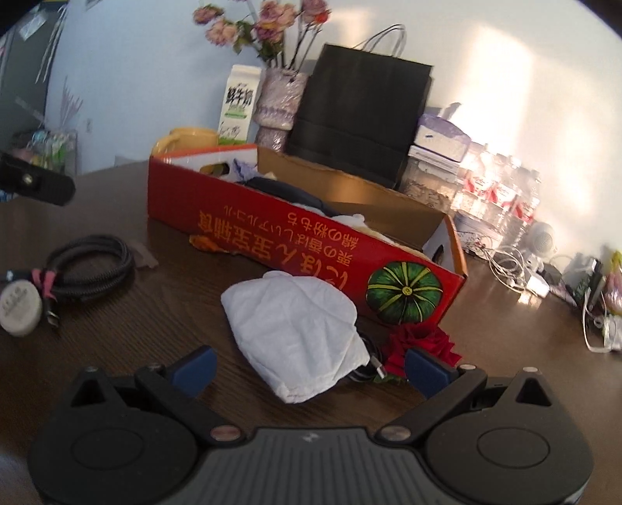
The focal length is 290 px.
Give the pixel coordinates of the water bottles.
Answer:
[501,194]

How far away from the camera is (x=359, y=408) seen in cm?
16.5

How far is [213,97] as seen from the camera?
2.447 feet

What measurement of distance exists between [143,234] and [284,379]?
0.729ft

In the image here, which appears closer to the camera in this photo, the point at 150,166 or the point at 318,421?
the point at 318,421

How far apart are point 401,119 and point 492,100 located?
25.3cm

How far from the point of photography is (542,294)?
1.453 feet

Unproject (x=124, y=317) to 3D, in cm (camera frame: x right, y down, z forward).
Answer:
(-13.1, 2.6, 17.1)

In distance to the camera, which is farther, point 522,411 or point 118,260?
point 118,260

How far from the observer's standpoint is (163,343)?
16.5cm

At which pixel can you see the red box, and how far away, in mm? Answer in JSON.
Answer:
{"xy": [272, 248], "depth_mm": 245}

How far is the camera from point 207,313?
0.199 metres

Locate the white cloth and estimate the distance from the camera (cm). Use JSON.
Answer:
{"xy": [299, 334], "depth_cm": 16.7}

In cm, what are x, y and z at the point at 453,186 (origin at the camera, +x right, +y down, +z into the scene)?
(27.3, -18.0, 48.7)

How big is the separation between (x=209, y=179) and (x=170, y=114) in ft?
2.948

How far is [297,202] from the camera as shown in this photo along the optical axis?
0.899 ft

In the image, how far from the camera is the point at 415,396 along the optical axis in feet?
0.599

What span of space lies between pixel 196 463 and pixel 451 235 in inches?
12.93

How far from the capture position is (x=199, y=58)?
700 millimetres
